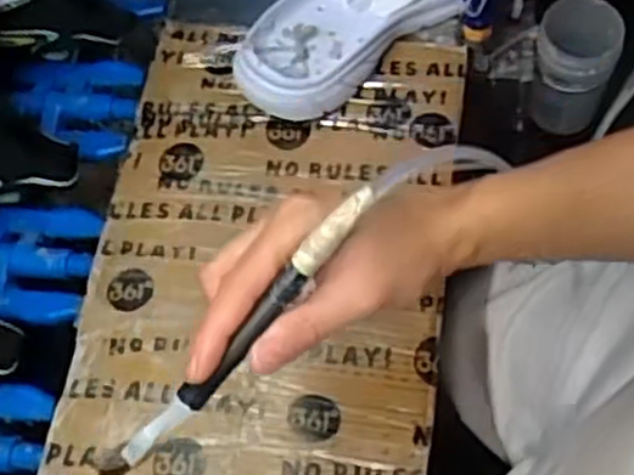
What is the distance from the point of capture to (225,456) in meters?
0.58

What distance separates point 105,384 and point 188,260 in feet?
0.33

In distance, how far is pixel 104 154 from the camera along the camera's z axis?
0.73 meters

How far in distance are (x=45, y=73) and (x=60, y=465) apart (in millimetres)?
331

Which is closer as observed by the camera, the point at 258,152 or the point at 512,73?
the point at 258,152

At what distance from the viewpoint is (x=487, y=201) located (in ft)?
1.47

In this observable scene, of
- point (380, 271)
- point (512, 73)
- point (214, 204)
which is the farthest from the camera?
point (512, 73)

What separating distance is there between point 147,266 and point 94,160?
136 millimetres

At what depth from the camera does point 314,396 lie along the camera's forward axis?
1.934 feet

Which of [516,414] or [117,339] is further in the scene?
[516,414]

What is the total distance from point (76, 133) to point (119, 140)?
1.36 inches

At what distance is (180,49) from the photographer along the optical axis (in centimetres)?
71.3

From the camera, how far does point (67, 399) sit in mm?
609

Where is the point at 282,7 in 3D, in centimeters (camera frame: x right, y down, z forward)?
(-2.7, -18.0, 68.0)

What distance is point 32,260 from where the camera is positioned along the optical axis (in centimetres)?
68.4

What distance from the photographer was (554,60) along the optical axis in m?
0.74

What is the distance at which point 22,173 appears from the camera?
25.48 inches

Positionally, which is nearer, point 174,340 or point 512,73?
point 174,340

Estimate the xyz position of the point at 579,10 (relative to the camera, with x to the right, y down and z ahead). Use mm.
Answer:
(231, -199, 747)

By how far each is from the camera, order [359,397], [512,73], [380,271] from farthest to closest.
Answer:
[512,73]
[359,397]
[380,271]

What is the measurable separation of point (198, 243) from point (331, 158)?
116 millimetres

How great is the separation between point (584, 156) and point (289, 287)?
175mm

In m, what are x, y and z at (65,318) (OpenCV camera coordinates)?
(-0.184, 0.059, 0.664)
